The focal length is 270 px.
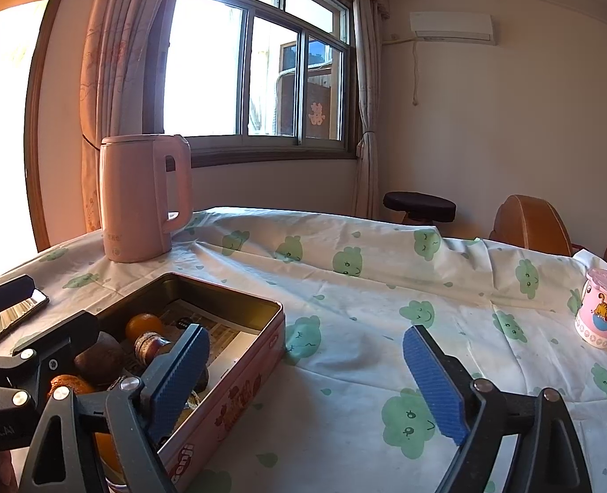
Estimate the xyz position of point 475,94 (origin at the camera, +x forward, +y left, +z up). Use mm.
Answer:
(1723, -1477, 1323)

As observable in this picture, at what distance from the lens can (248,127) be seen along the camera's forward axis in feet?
4.737

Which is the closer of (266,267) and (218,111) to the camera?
(266,267)

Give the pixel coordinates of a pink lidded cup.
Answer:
[605,308]

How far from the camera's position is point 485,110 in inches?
67.55

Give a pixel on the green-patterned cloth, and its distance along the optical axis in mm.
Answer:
(391,284), 362 mm

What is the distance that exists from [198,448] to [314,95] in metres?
2.208

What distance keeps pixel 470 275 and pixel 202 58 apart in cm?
151.0

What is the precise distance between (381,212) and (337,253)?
2126 mm

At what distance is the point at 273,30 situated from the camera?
139.2 cm

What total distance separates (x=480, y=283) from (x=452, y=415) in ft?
1.099

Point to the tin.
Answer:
[236, 395]

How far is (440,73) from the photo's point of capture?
1.844 meters

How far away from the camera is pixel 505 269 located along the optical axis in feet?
1.047

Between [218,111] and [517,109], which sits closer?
[218,111]

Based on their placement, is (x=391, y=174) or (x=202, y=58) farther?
(x=391, y=174)

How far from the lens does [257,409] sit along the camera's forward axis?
17.4cm

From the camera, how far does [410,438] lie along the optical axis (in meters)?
0.146

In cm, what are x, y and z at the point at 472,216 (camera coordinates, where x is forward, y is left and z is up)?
(205.3, -148.6, 26.9)

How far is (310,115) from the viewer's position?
6.283 feet
